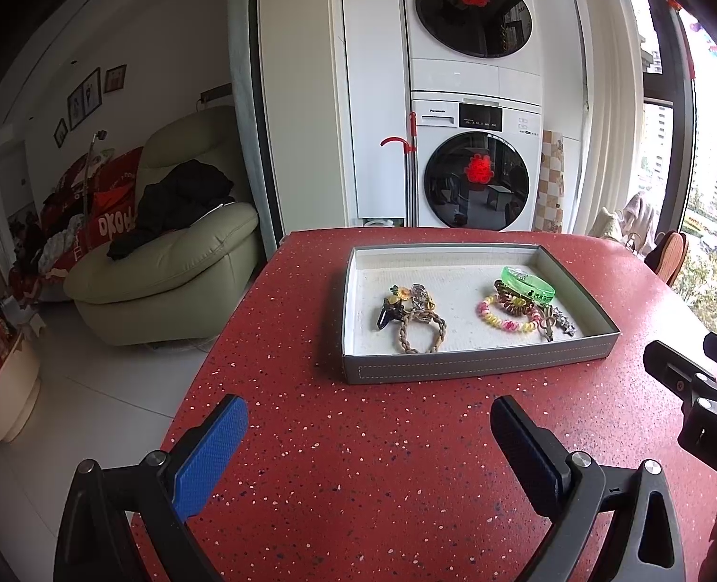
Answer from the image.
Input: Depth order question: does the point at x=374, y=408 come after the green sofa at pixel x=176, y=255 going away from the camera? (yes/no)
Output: no
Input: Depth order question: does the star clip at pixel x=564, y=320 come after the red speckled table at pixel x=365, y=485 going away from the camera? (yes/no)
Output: yes
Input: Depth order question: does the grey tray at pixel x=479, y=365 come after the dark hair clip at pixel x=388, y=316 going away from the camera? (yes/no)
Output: no
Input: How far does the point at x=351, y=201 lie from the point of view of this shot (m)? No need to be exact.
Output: 1.18 meters
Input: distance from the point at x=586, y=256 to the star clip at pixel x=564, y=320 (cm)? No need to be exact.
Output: 27 centimeters
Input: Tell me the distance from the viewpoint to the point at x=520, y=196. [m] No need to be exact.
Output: 1.16 meters
